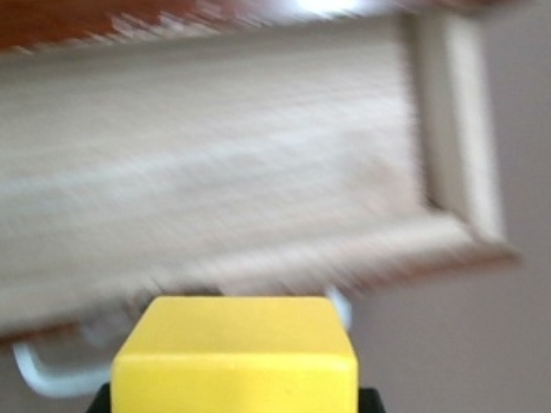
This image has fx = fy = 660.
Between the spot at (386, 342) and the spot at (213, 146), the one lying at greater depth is the spot at (386, 342).
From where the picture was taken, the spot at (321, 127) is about 36.5 centimeters away.
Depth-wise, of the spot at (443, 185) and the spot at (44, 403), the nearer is the spot at (443, 185).
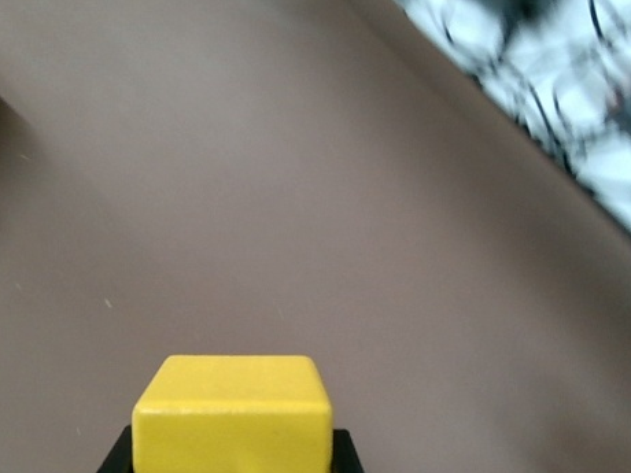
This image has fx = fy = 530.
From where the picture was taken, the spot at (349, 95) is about 59.4 centimeters away.
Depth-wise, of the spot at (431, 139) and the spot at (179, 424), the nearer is the spot at (179, 424).
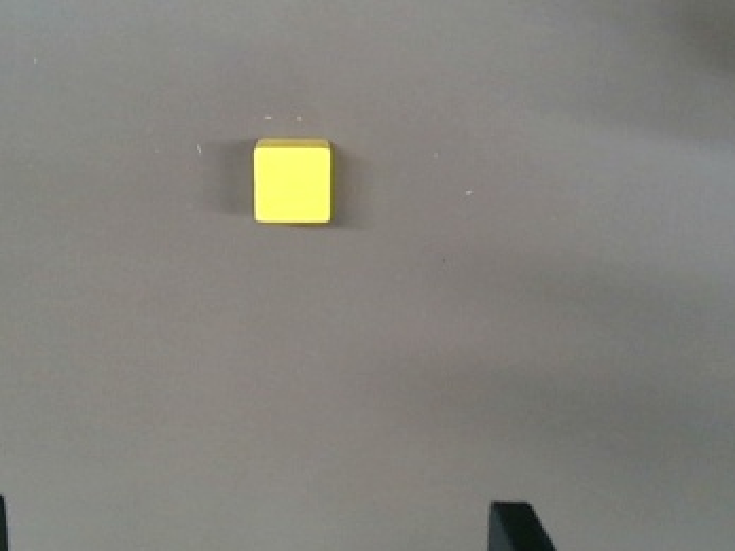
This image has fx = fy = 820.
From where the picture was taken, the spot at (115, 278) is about 59.2 centimeters away.
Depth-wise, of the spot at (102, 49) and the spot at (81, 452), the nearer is the spot at (102, 49).
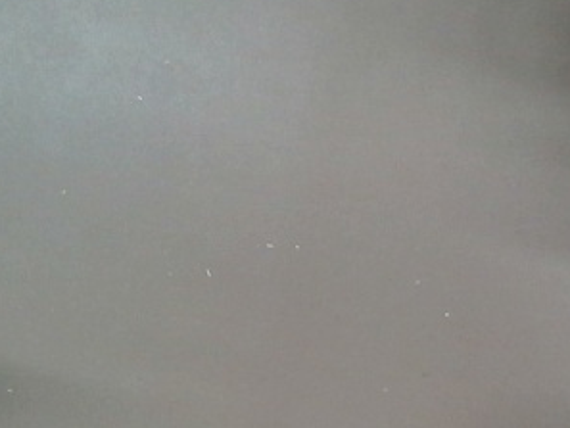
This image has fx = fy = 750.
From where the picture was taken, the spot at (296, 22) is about 58.7 centimeters away.
